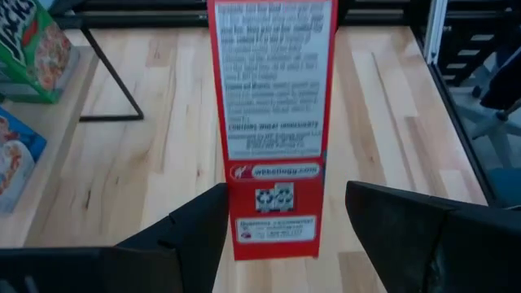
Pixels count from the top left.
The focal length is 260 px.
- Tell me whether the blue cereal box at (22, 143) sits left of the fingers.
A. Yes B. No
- A
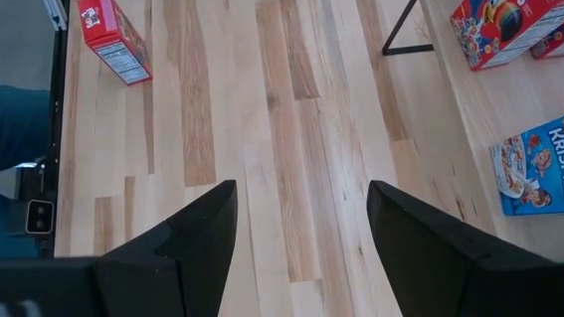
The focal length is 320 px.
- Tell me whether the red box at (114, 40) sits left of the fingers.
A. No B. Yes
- B
